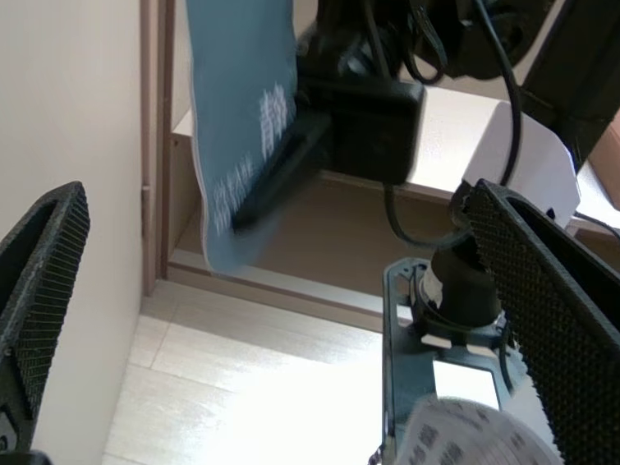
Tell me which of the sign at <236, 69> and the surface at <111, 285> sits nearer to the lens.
That's the sign at <236, 69>.
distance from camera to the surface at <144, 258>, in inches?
45.4 in.
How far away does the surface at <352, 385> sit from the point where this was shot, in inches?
The camera is 46.2 in from the surface at <352, 385>.
